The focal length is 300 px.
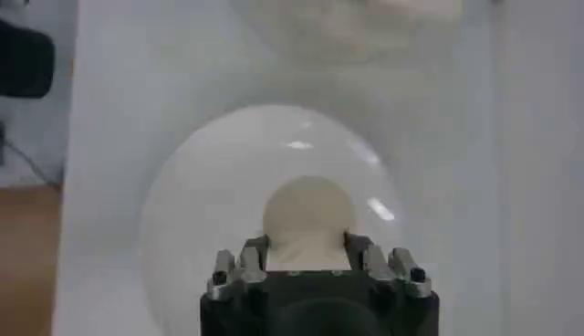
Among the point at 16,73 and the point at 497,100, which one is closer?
the point at 497,100

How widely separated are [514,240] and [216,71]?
479 millimetres

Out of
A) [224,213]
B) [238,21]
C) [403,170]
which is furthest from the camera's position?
[403,170]

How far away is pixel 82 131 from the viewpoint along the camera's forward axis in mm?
311

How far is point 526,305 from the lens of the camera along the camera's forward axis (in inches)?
16.31

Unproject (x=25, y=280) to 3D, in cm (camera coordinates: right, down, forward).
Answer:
(-83.2, 33.5, 91.0)

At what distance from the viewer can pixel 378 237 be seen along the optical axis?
0.37 m

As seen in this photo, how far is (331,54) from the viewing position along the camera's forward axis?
36.1cm

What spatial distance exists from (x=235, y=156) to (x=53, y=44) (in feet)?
2.43

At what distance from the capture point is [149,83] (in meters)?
0.33

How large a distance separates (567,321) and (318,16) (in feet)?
1.54

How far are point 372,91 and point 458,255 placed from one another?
261mm

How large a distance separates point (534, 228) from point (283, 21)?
0.43 m

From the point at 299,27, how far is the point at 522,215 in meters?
0.40

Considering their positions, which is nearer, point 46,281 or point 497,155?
point 497,155

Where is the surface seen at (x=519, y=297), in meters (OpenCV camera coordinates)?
(0.325, 0.179, 0.423)

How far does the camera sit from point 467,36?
1.515 feet

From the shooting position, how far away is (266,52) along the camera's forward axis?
0.37 meters

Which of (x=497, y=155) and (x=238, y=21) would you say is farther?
(x=497, y=155)

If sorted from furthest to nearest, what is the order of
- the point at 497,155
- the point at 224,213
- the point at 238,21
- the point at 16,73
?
the point at 16,73 → the point at 497,155 → the point at 238,21 → the point at 224,213

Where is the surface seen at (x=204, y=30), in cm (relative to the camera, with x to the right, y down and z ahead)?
(-10.7, -17.0, 35.6)

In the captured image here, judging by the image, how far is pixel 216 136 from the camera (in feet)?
1.06

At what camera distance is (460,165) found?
17.10 inches
